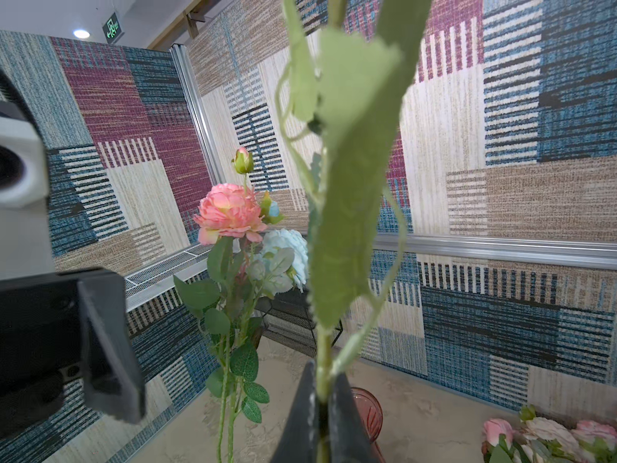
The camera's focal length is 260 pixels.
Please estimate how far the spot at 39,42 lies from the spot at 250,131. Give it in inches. about 18.2in
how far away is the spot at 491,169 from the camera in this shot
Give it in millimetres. about 436mm
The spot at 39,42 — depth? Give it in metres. about 0.594m
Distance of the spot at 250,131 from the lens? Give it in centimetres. about 75.0cm
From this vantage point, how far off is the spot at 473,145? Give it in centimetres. about 43.9cm
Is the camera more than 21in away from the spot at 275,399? yes
